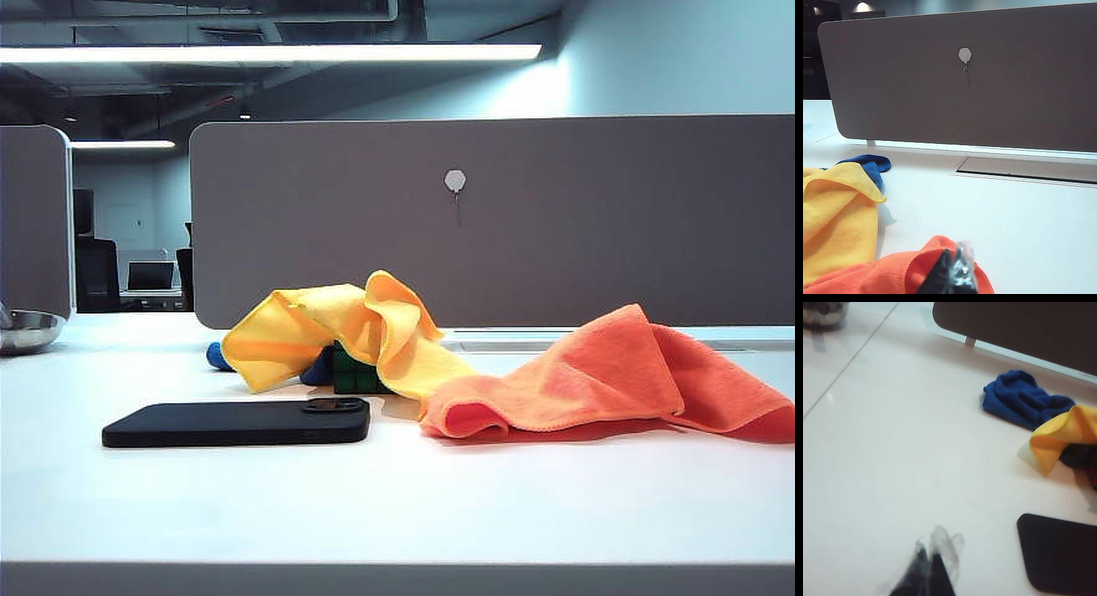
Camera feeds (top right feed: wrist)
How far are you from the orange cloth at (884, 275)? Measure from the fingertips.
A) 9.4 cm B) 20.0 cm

B

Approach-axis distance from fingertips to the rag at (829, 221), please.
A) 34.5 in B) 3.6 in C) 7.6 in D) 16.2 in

C

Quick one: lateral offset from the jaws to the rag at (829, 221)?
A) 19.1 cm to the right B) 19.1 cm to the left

B

